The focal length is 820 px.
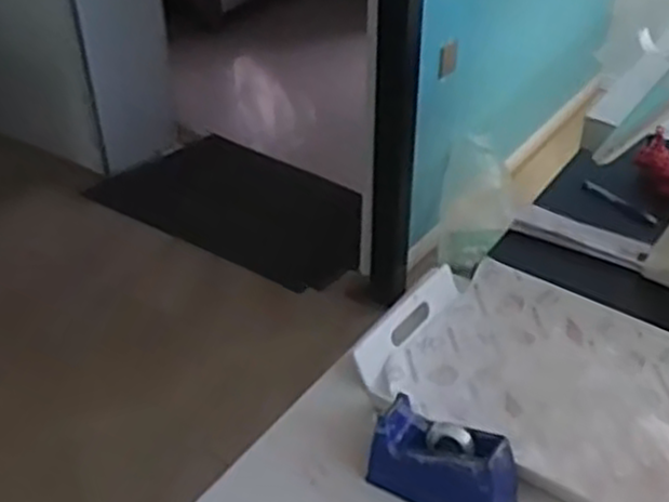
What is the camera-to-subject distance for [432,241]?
8.136 ft

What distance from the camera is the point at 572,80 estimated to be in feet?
8.91

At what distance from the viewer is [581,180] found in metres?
1.16

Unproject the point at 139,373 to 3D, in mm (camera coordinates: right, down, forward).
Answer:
(-515, 333, 2301)

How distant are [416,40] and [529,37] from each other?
1.933 feet

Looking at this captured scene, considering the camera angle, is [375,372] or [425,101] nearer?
[375,372]

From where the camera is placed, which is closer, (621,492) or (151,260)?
(621,492)

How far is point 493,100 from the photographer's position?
93.36 inches

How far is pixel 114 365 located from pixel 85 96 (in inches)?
28.81

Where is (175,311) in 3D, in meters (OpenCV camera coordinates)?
(-0.424, 0.166, 2.322)

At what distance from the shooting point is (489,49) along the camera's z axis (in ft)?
7.38

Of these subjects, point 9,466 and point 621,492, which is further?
point 9,466

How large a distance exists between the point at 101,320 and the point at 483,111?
1.20m

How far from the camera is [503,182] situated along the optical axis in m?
2.57

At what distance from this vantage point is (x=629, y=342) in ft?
2.95

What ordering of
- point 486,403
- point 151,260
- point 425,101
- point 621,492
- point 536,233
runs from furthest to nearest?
1. point 151,260
2. point 425,101
3. point 536,233
4. point 486,403
5. point 621,492

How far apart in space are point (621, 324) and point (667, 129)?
1.545 ft

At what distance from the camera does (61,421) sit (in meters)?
2.24

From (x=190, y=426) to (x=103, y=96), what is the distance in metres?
0.94

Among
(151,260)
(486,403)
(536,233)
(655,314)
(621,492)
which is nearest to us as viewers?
(621,492)

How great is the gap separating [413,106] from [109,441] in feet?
3.87

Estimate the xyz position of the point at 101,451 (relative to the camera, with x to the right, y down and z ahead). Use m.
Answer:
(-0.601, 0.527, 2.235)

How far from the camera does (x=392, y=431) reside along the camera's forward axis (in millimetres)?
740
